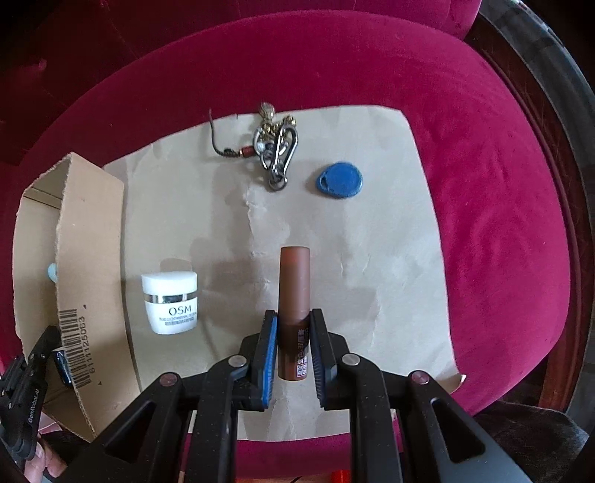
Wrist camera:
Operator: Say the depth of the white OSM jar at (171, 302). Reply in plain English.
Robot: Seen from the camera, the white OSM jar at (171, 302) lies at a depth of 0.116 metres.
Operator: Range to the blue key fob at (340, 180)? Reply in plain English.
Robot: As far as I can tell, the blue key fob at (340, 180) is 0.143 metres from the camera.
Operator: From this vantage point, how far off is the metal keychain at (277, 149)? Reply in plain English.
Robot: The metal keychain at (277, 149) appears at a camera distance of 0.142 metres.
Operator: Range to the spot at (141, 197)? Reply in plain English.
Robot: The camera sees the spot at (141, 197) at a depth of 0.148 metres.
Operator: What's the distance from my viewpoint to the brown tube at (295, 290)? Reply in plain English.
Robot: From where the picture was taken, the brown tube at (295, 290) is about 0.112 metres away.
